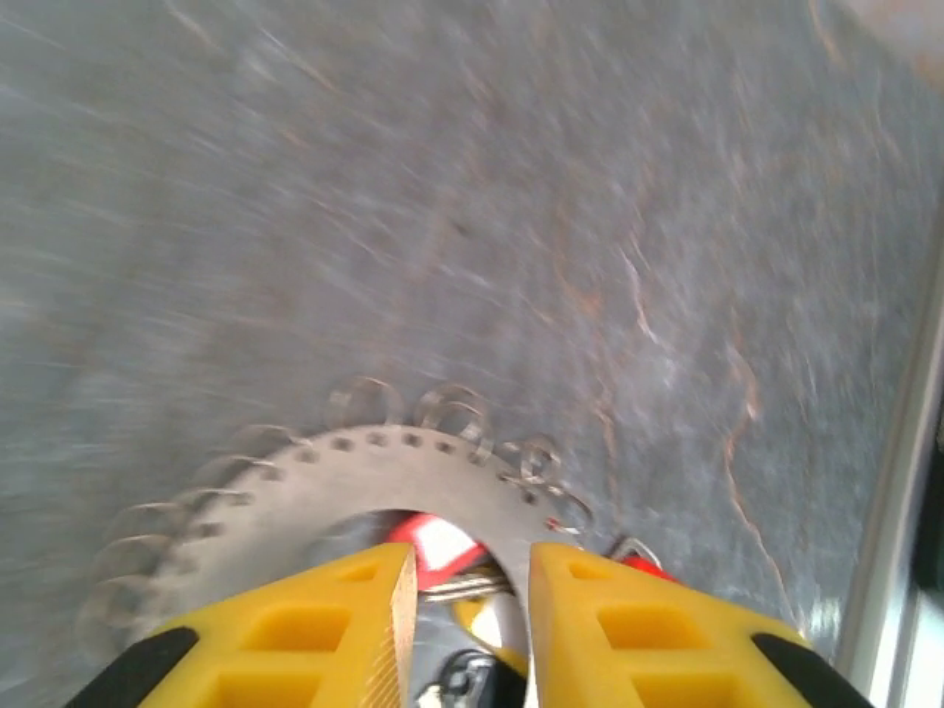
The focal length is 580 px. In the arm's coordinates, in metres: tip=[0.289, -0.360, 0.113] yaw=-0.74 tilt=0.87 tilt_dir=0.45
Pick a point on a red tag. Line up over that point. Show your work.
Red tag: at (435, 543)
Where the gripper would land: (348, 564)
Offset right in the picture ≈ 0.028 m
Offset up in the picture ≈ 0.007 m
Picture right, in the arm's axes = (cos(yaw), sin(yaw)) = (cos(-0.74), sin(-0.74)) = (0.738, -0.674)
Picture up, in the arm's axes = (-sin(yaw), cos(yaw)) = (0.674, 0.738)
Move = offset right × picture right + offset up × picture up = 0.028 × (0.738, -0.674) + 0.007 × (0.674, 0.738) = (0.025, -0.014) m
Goal = tip + move = (0.289, -0.360) + (0.025, -0.014) = (0.314, -0.374) m
Distance to move = √(0.025² + (-0.014)²) = 0.029 m
Lined up before moving (within 0.02 m)? 0.029 ≥ 0.02, so no
